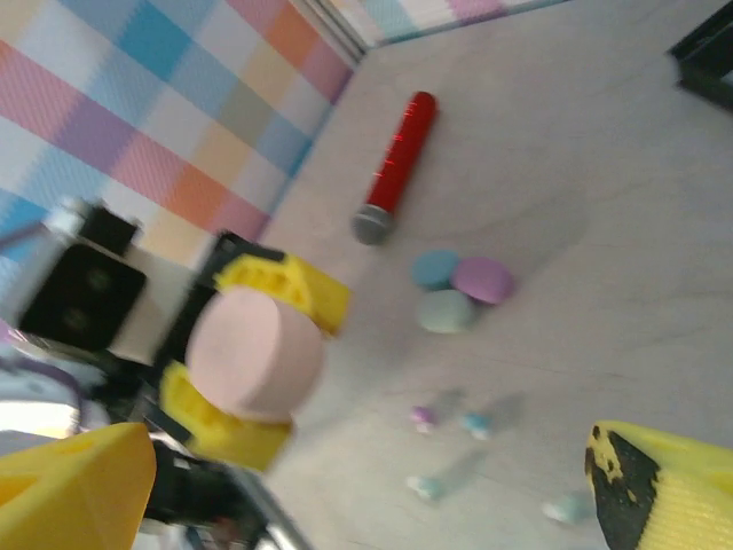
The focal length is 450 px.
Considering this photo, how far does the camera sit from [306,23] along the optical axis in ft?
2.76

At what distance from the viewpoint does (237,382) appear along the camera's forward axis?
0.14 metres

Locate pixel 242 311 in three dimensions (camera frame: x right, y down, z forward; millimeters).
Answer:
(-41, 12, 156)

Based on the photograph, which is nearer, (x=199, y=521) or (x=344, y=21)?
(x=199, y=521)

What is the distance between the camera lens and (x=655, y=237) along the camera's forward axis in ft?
1.21

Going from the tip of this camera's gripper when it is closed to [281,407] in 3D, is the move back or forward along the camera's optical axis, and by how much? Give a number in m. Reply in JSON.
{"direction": "forward", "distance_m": 0.052}

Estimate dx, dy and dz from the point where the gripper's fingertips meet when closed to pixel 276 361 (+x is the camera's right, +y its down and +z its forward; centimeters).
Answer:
(-2.7, -1.0, 4.2)

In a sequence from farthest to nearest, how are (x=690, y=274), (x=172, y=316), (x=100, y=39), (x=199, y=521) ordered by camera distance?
1. (x=100, y=39)
2. (x=199, y=521)
3. (x=690, y=274)
4. (x=172, y=316)

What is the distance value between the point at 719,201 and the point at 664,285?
3.12 inches

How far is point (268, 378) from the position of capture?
134mm

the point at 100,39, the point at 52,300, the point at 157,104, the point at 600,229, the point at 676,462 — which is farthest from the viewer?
the point at 157,104

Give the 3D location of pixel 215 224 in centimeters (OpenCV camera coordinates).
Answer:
(-26.5, -9.6, 82.0)

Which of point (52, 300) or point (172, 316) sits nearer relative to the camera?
point (52, 300)

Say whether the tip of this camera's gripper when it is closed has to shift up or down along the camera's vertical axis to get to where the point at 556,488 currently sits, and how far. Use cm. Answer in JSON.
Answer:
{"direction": "down", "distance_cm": 12.6}

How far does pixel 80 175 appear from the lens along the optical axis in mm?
675

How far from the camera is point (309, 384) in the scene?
14.7cm

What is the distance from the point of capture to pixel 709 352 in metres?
0.31

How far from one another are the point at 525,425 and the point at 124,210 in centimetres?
66.7

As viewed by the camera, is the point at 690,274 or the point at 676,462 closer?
the point at 676,462

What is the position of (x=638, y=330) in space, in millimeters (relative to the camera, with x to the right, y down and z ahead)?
(216, 42, 348)

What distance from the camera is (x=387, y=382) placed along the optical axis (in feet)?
1.60

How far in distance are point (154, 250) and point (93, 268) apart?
636mm

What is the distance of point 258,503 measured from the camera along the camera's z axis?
534 millimetres

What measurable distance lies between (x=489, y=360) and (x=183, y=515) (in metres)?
0.39

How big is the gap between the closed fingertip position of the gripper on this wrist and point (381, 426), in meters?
0.39

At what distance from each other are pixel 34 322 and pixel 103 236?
0.150 feet

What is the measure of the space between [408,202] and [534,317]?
24.8cm
